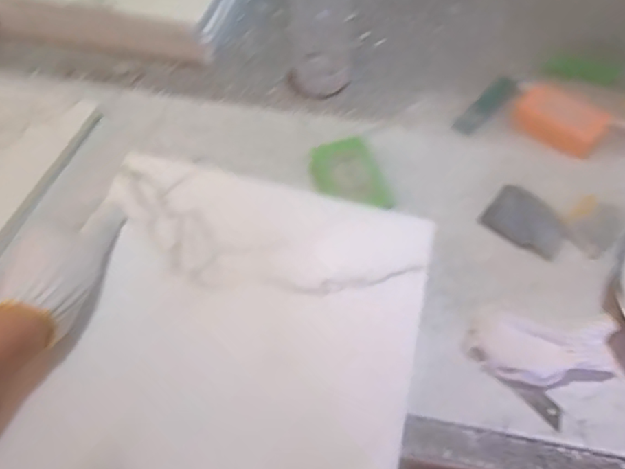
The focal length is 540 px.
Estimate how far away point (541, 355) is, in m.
0.443
